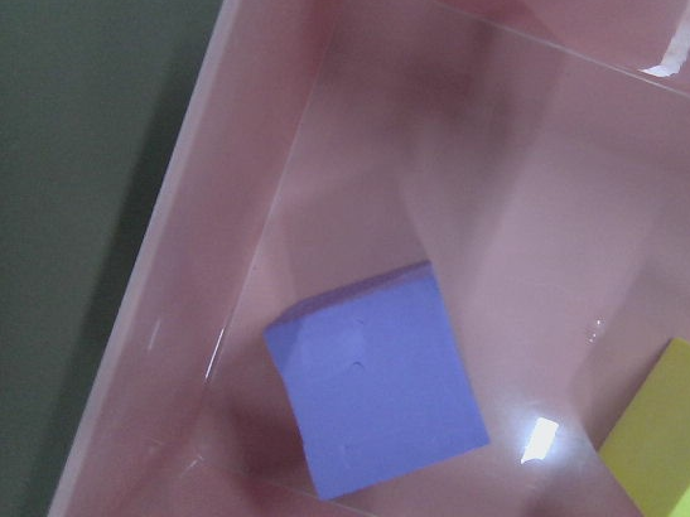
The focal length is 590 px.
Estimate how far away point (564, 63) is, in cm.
25.2
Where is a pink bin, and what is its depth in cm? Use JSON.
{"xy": [189, 290], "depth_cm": 19.1}
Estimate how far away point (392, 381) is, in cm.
19.2
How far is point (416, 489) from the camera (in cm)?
25.9
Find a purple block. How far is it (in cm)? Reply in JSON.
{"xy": [379, 397], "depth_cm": 19.2}
